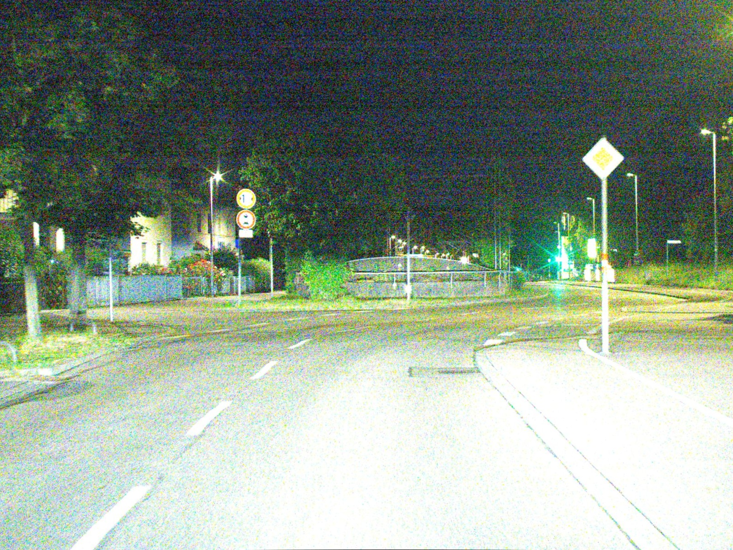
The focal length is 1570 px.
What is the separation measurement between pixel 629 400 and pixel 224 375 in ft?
19.9

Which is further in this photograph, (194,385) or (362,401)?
(194,385)

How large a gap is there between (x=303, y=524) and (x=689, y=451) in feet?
13.0

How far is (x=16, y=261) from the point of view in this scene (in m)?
44.6

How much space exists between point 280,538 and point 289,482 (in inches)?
72.9

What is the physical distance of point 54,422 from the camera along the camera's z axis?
1440 centimetres

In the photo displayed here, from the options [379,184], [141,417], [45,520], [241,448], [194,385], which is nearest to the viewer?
[45,520]

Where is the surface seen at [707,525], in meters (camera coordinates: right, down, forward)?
(1.84, 1.35, 8.49)

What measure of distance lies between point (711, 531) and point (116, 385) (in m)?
11.7

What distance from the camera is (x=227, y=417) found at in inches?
563

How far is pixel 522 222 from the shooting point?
71404 millimetres

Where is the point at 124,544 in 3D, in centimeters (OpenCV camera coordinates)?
(-124, 137, 805)

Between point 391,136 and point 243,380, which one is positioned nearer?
point 243,380

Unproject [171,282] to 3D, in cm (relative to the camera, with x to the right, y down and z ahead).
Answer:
(-811, 31, 6532)

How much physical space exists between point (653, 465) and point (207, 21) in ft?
82.2

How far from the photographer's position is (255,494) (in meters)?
9.63

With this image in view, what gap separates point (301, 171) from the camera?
50771 millimetres

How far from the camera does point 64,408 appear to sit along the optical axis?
15.8 meters

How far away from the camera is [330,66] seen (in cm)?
5248

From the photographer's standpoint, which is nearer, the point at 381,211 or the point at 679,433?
the point at 679,433

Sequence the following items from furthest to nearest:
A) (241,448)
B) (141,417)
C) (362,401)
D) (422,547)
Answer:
(362,401)
(141,417)
(241,448)
(422,547)

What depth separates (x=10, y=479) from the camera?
10694mm

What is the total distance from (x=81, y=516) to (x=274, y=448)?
3056 mm
